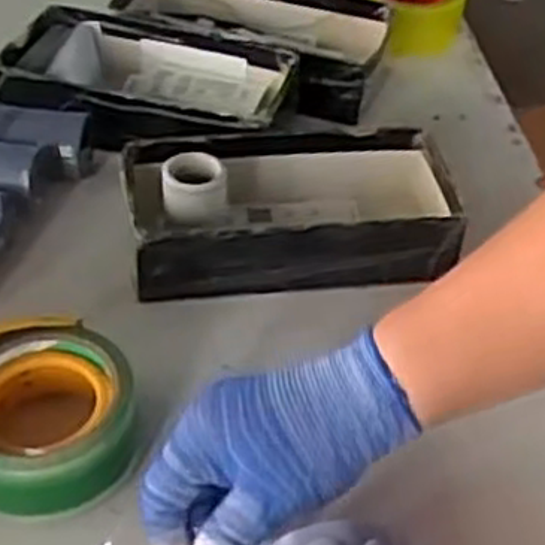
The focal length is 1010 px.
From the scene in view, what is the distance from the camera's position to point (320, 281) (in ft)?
2.19

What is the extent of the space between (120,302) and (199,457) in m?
0.20

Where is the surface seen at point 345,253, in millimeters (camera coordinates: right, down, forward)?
(47, -13, 654)

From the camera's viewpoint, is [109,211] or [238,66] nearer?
[109,211]

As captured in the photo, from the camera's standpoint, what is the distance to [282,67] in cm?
80.7

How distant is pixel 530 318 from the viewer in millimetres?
439

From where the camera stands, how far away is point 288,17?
899 millimetres

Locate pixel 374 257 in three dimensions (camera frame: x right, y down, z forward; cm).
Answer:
(6.6, -1.0, 66.1)

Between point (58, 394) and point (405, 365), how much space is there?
22.2 cm

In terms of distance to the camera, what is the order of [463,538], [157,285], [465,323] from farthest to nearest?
[157,285] > [463,538] > [465,323]

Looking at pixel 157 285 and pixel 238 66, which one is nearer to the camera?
pixel 157 285

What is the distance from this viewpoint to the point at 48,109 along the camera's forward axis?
75.1 cm

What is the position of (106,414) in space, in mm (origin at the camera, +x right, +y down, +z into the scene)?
(-84, 72, 522)

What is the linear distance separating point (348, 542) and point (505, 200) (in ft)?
1.31

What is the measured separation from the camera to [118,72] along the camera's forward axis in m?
0.86

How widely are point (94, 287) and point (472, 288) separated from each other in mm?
289

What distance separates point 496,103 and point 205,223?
1.084ft

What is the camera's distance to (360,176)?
736mm

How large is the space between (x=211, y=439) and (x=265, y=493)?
3.5cm

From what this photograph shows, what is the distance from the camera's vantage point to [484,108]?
855 millimetres

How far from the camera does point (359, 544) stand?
446 mm

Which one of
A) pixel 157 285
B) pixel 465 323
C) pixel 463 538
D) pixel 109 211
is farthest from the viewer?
pixel 109 211

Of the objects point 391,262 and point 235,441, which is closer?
point 235,441
